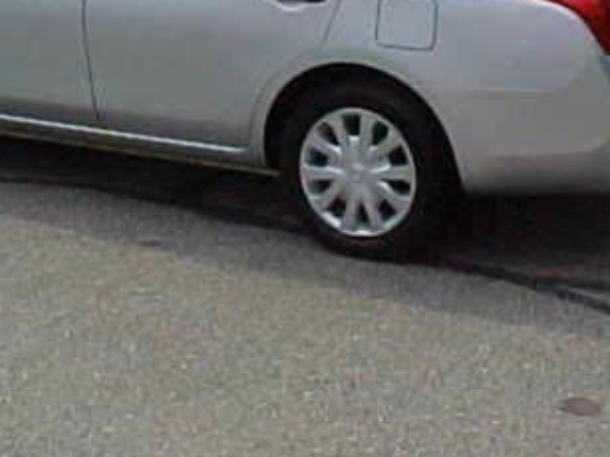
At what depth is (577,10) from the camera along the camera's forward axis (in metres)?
5.18

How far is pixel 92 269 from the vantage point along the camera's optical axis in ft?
18.4

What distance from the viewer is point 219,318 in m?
5.13

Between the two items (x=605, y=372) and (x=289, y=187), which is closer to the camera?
(x=605, y=372)

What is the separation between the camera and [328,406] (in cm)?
446

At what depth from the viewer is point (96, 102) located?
6.15m

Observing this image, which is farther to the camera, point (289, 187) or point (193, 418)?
point (289, 187)

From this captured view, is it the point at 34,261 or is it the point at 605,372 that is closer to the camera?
the point at 605,372

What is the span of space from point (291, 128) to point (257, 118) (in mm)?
141

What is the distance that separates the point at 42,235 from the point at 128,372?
145 centimetres

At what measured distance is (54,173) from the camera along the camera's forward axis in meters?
6.83

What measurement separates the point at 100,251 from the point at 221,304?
2.43ft

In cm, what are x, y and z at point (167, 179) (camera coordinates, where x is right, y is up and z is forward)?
(-59, 21, 677)

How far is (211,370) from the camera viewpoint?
185 inches

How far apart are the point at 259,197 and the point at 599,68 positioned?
1793 millimetres

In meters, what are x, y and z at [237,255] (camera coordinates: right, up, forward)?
(-0.25, -0.10, 5.78)

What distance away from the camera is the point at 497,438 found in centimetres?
429

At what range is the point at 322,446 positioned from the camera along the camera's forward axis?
4214mm

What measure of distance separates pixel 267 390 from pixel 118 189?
224 cm

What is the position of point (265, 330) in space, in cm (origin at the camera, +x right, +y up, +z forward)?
(-13, -32, 503)

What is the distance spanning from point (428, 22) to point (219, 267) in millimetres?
1145
